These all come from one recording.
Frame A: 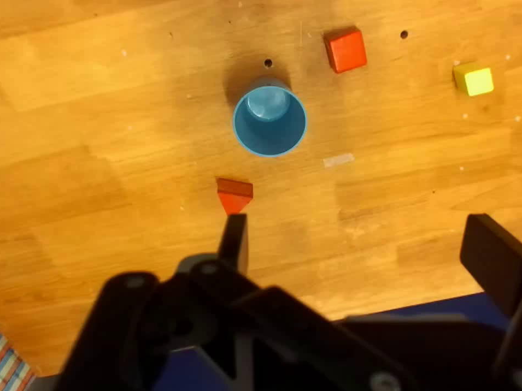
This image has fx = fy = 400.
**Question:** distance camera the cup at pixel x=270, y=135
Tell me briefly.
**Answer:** The depth is 20 in.

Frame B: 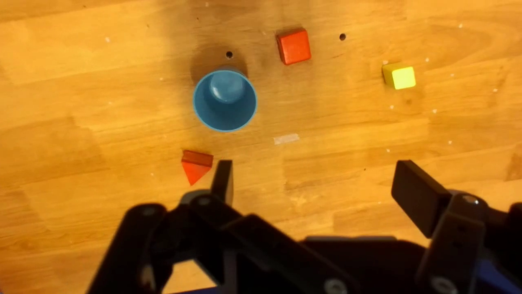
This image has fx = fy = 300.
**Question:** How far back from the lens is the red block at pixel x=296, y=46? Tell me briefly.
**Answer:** I'd say 16 in.

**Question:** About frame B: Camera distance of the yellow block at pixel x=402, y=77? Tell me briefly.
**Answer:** The camera is 17 in from the yellow block at pixel x=402, y=77.

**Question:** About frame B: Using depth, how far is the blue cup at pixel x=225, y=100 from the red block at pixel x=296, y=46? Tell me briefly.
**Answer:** 5 in

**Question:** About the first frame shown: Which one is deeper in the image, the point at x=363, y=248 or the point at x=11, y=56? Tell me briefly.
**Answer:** It's the point at x=363, y=248.

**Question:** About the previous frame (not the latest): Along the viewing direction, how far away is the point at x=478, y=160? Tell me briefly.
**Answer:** It's about 22 in away.

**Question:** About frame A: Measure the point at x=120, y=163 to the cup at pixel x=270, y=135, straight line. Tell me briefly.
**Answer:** About 9 in.

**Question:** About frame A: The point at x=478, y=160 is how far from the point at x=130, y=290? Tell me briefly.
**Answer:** Looks like 23 in.

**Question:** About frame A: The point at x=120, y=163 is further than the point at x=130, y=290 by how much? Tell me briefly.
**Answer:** About 18 in.

